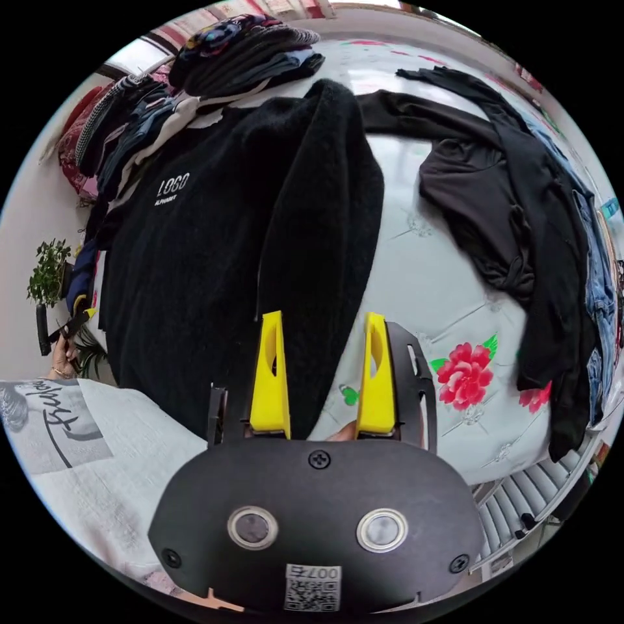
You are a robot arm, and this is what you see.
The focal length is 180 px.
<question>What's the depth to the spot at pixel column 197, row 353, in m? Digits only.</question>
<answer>0.250</answer>
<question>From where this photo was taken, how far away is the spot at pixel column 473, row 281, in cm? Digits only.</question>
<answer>18.0</answer>
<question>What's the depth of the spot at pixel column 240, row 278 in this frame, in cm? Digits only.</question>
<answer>22.7</answer>
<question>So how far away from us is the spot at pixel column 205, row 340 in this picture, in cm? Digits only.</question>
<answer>24.5</answer>
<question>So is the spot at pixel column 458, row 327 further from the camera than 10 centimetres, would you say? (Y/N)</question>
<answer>Y</answer>
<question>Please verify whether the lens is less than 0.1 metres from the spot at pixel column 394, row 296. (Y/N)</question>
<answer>N</answer>
